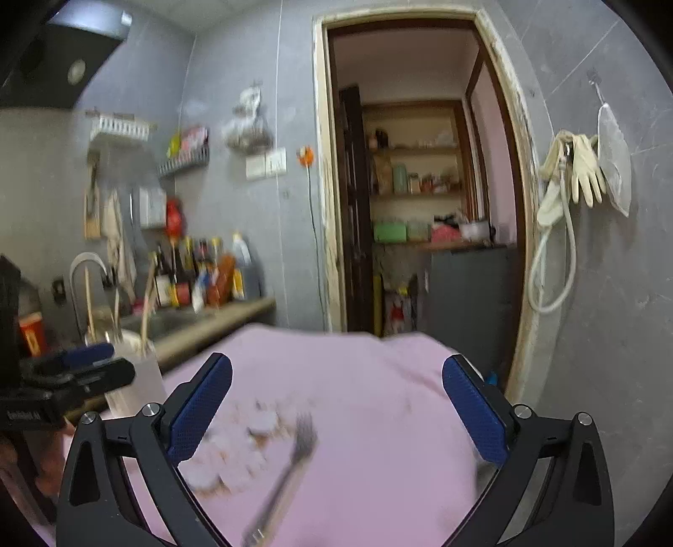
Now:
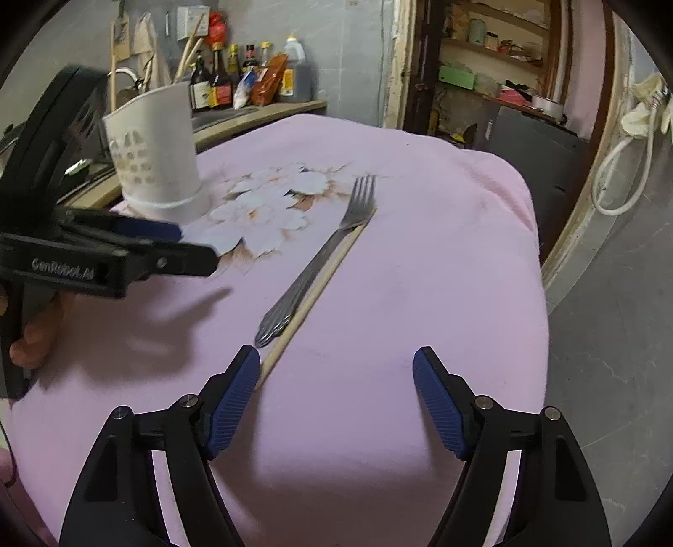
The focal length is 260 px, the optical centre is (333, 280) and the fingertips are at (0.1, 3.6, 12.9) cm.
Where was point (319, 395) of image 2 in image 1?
out of view
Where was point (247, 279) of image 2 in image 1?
[229, 506]
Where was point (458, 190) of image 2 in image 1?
[389, 393]
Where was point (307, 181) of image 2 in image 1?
[261, 419]
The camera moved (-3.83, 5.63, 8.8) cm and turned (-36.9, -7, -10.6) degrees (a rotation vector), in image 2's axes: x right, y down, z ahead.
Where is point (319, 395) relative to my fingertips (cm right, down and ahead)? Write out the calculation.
Match in image 1: out of view, so can't triangulate
Depth ≈ 11.6 cm
Right of the camera ≈ -0.7 cm
Down from the camera ≈ 5.5 cm
From the fingertips = (right, down, depth) − fingertips = (-0.7, 5.5, 11.6) − (0.1, 3.6, 12.9) = (-0.8, 1.9, -1.3) cm
Would closing now pinch that exact spot? maybe
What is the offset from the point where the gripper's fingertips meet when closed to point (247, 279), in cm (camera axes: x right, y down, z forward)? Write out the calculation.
Match in image 1: (229, 506)
Lens distortion: too large to triangulate
Depth ≈ 16.7 cm
Right of the camera ≈ -5.8 cm
Down from the camera ≈ -0.1 cm
From the fingertips = (right, down, depth) − fingertips = (-5.8, -0.1, 16.7) − (0.1, 3.6, 12.9) = (-5.9, -3.7, 3.8) cm
Would closing now pinch that exact spot? no
